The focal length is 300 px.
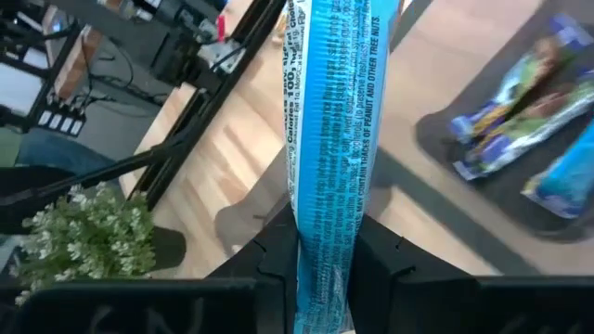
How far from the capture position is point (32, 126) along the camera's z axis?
1.39 m

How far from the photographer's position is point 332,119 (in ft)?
0.24

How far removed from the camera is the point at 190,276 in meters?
0.51

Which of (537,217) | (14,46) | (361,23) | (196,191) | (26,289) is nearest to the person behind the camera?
(361,23)

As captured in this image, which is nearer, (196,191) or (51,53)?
(196,191)

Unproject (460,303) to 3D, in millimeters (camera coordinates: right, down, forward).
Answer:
(23, 20, 42)

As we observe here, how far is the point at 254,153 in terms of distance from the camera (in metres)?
0.49

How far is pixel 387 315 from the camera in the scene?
65 mm

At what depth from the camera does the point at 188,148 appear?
58.9 cm

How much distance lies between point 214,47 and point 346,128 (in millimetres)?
545

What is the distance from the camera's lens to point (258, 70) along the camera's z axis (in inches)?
21.00

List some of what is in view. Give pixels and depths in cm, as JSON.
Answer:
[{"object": "blue wrapper", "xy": [329, 111], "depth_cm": 7.3}]

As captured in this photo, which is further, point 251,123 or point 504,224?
point 251,123

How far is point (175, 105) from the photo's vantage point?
665 mm

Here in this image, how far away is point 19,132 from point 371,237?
1.87 metres

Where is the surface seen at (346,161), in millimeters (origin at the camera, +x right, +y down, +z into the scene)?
(13, -1, 76)

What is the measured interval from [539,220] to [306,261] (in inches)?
10.68

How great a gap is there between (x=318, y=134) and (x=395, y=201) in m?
0.29
